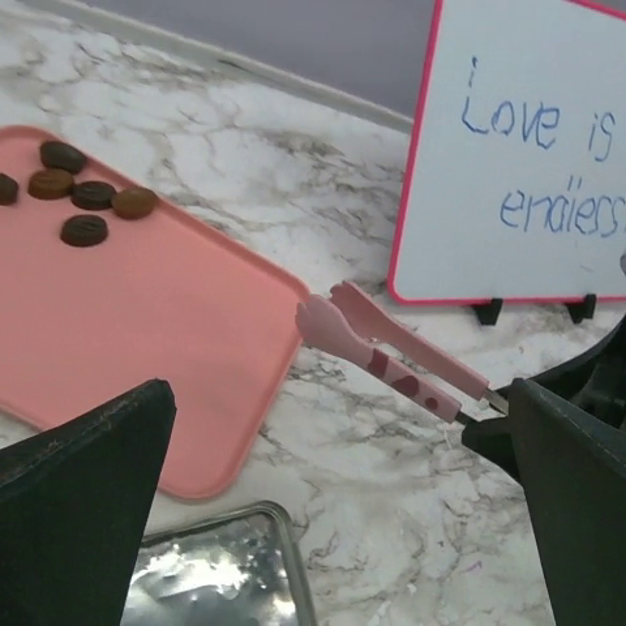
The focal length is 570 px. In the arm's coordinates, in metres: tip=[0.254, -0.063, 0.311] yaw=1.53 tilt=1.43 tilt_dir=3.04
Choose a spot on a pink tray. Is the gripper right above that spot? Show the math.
Pink tray: at (41, 322)
Going straight down, the gripper lands at: (168, 555)
Offset right in the image ≈ -0.118 m
Offset up in the image ≈ 0.154 m
Image right, in the arm's axes = (cos(yaw), sin(yaw)) = (cos(1.53), sin(1.53)) = (0.041, 0.999)
Image up, in the arm's axes = (-sin(yaw), cos(yaw)) = (-0.999, 0.041)
Move = offset right × image right + offset up × image up = -0.118 × (0.041, 0.999) + 0.154 × (-0.999, 0.041) = (-0.159, -0.112) m
New position = tip + move = (0.254, -0.063) + (-0.159, -0.112) = (0.095, -0.175) m
Length of the move = √((-0.159)² + (-0.112)²) = 0.194 m
Lined up (within 0.02 m)? 0.194 ≥ 0.02, so no
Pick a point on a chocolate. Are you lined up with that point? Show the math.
Chocolate: at (59, 155)
Going straight down, the gripper lands at: (168, 555)
Offset right in the image ≈ -0.143 m
Offset up in the image ≈ 0.300 m
Image right, in the arm's axes = (cos(yaw), sin(yaw)) = (cos(1.53), sin(1.53)) = (0.041, 0.999)
Image up, in the arm's axes = (-sin(yaw), cos(yaw)) = (-0.999, 0.041)
Move = offset right × image right + offset up × image up = -0.143 × (0.041, 0.999) + 0.300 × (-0.999, 0.041) = (-0.306, -0.131) m
New position = tip + move = (0.254, -0.063) + (-0.306, -0.131) = (-0.052, -0.194) m
Length of the move = √((-0.306)² + (-0.131)²) = 0.333 m
Lined up (within 0.02 m)? 0.333 ≥ 0.02, so no
